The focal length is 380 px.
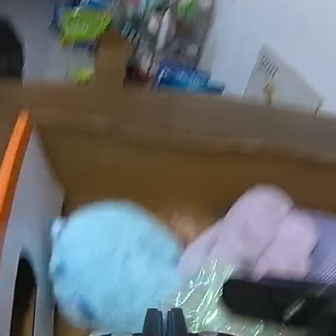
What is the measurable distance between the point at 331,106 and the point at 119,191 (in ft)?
3.120

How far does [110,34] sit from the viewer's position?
2091 millimetres

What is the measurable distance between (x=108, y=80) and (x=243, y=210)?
1815 mm

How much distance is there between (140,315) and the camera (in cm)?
16.3

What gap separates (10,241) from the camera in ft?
0.500

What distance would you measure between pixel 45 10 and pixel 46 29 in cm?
57.3

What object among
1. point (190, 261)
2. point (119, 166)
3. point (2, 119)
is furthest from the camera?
point (2, 119)

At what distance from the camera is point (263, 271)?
190 mm

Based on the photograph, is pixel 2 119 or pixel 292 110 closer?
pixel 2 119

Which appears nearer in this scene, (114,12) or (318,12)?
(318,12)

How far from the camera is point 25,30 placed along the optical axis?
2617 mm

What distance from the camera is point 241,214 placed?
0.712ft

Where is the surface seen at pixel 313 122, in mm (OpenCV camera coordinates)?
(188, -63, 472)

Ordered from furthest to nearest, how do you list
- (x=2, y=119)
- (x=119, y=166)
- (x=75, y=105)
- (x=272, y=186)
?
(x=75, y=105) > (x=2, y=119) > (x=272, y=186) > (x=119, y=166)

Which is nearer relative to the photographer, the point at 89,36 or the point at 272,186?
the point at 272,186

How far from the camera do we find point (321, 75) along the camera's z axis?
3.539 feet

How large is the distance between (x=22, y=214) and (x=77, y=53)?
2.404 metres

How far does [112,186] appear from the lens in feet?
0.807

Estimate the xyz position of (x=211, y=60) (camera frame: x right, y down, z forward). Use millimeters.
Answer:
(210, -528, 1807)

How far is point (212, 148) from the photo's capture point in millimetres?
240

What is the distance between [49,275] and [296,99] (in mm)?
1142

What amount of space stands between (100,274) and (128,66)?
1994mm

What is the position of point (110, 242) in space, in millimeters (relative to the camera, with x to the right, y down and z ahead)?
(-29, 37, 187)
